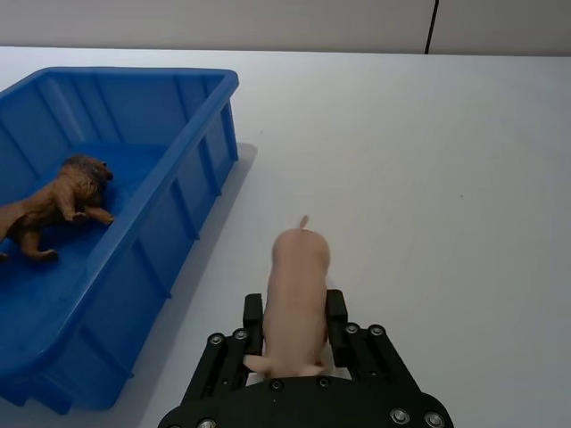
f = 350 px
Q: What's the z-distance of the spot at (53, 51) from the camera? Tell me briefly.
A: Looks like 54.4 cm.
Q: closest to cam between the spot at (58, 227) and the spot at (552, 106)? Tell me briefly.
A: Should be the spot at (58, 227).
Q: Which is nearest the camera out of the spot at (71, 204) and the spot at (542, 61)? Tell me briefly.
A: the spot at (71, 204)
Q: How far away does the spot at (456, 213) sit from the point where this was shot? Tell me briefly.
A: 25.3 cm.
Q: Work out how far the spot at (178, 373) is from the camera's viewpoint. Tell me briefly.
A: Somewhere near 18.1 cm.
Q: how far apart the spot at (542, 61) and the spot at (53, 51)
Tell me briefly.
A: Approximately 68.6 cm.
